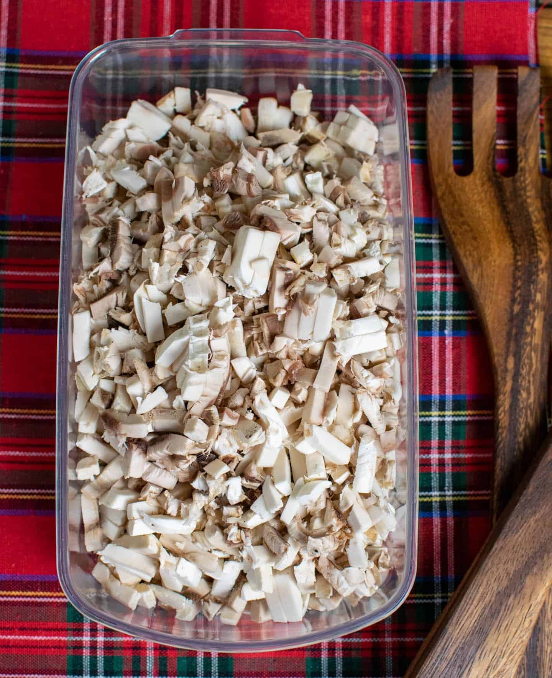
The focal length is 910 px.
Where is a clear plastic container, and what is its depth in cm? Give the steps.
Location: (246, 77)
Opposite edges: (237, 651), (241, 35)
Size in the image = sqrt((241 - 237)**2 + (651 - 35)**2) = 616 px
True size ~ 21.0 cm
Distance from the camera = focal length * true size / size in the image = 910 * 21.0 / 616 = 31.0 cm
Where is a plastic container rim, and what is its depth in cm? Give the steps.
Location: (65, 337)
Opposite edges: (236, 28), (236, 650)
Size in the image = 650 - 28 = 622 px
True size ~ 20.3 cm
Distance from the camera = focal length * true size / size in the image = 910 * 20.3 / 622 = 29.7 cm
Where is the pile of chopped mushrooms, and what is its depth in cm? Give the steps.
Location: (237, 357)
Opposite edges: (232, 93), (237, 622)
Size in the image = sqrt((237 - 232)**2 + (622 - 93)**2) = 529 px
True size ~ 16.8 cm
Distance from the camera = focal length * true size / size in the image = 910 * 16.8 / 529 = 28.9 cm
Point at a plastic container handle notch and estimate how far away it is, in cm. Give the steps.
Location: (242, 35)
Opposite edges: (169, 36), (307, 38)
Size in the image = sqrt((307 - 169)**2 + (38 - 36)**2) = 138 px
True size ~ 4.8 cm
Distance from the camera = focal length * true size / size in the image = 910 * 4.8 / 138 = 31.7 cm
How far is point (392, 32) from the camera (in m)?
0.33
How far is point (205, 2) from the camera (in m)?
0.33
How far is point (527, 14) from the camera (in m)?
0.34
